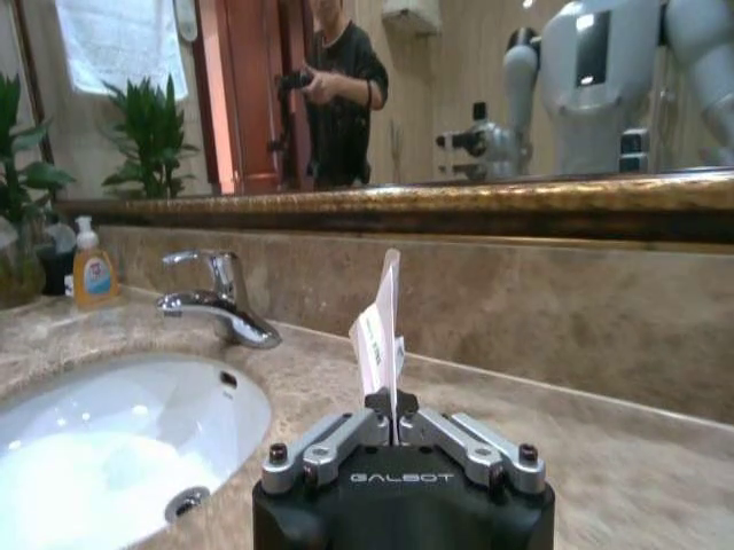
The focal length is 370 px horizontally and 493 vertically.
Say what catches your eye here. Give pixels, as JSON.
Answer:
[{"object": "packet", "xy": [384, 325]}, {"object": "sink", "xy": [80, 441]}]

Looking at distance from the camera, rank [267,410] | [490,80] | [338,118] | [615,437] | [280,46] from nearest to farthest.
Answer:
[615,437]
[267,410]
[338,118]
[280,46]
[490,80]

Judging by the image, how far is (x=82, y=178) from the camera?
1.250 meters

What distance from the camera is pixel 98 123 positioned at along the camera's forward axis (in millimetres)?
1272

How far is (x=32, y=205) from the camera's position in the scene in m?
0.961

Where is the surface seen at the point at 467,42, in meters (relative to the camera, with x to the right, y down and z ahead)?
(0.685, -1.267, 2.617)

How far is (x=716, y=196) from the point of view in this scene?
320 mm

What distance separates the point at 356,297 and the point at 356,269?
32mm

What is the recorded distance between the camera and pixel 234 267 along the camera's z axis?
0.602m

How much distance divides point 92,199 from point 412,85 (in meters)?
2.111

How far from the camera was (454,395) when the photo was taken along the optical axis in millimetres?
433

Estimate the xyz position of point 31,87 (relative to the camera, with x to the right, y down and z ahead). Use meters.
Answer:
(-1.047, -0.452, 1.149)

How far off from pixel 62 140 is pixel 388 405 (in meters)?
1.495

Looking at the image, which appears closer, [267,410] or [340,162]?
[267,410]

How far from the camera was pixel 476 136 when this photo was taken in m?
1.061

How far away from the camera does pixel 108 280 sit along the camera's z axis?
929 millimetres

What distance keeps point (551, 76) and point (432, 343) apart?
0.899 metres
